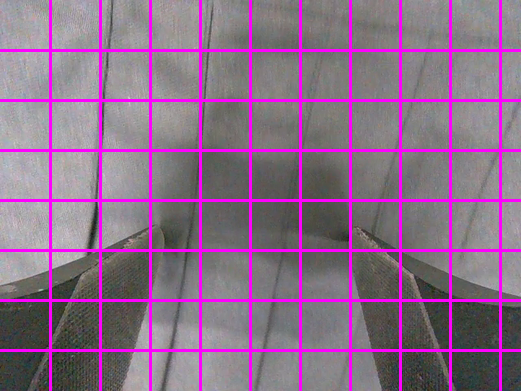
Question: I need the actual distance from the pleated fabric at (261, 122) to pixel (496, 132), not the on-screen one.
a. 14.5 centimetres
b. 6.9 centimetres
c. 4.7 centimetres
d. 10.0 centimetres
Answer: d

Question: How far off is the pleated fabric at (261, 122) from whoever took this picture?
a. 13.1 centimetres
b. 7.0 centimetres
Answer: a

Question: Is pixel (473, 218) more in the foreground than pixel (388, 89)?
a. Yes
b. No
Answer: b

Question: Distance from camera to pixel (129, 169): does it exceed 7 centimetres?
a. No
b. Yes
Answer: b

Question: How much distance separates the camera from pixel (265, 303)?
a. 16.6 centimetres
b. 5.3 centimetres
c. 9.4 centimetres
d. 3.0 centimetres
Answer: a

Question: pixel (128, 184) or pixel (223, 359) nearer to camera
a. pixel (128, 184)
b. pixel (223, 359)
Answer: a

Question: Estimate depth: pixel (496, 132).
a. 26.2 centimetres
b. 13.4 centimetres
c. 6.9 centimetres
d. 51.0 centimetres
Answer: b

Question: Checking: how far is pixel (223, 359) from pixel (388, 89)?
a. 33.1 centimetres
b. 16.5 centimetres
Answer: b

